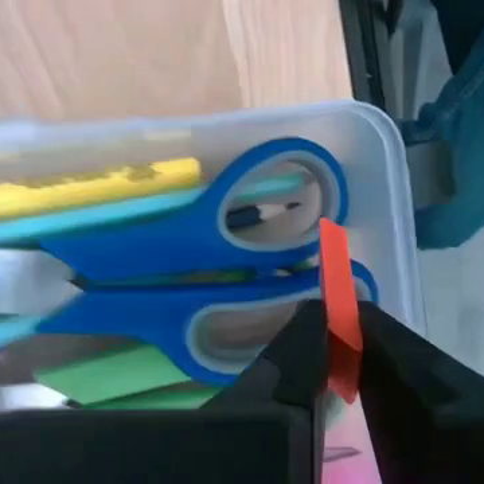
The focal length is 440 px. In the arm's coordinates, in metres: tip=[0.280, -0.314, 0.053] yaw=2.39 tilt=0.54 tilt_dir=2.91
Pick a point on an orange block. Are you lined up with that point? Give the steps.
Orange block: at (334, 307)
Where the gripper would land: (293, 301)
Gap right in the image ≈ -0.007 m (measured in the arm's xy plane; from this camera angle, the point appears right of the landing spot)
Gap up in the image ≈ 0.006 m
Image right, in the arm's axes = (cos(yaw), sin(yaw)) = (cos(2.39), sin(2.39)) = (-0.731, 0.683)
Image up, in the arm's axes = (-sin(yaw), cos(yaw)) = (-0.683, -0.731)
Move = gap right * image right + gap up * image up = -0.007 * (-0.731, 0.683) + 0.006 * (-0.683, -0.731) = (0.001, -0.009) m
New position = tip + move = (0.280, -0.314) + (0.001, -0.009) = (0.281, -0.323) m
Length of the move = sqrt(0.001^2 + (-0.009)^2) = 0.009 m
Lined up (within 0.02 m)? 0.009 < 0.02, so yes
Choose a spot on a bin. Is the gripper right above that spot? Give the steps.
Bin: at (386, 188)
Where the gripper would land: (293, 301)
Gap right in the image ≈ 0.031 m
Gap up in the image ≈ 0.034 m
Image right, in the arm's axes = (cos(yaw), sin(yaw)) = (cos(2.39), sin(2.39)) = (-0.731, 0.683)
Image up, in the arm's axes = (-sin(yaw), cos(yaw)) = (-0.683, -0.731)
Move = gap right * image right + gap up * image up = 0.031 * (-0.731, 0.683) + 0.034 * (-0.683, -0.731) = (-0.046, -0.004) m
New position = tip + move = (0.280, -0.314) + (-0.046, -0.004) = (0.234, -0.318) m
Length of the move = sqrt((-0.046)^2 + (-0.004)^2) = 0.046 m
Lined up (within 0.02 m)? 0.046 >= 0.02, so no
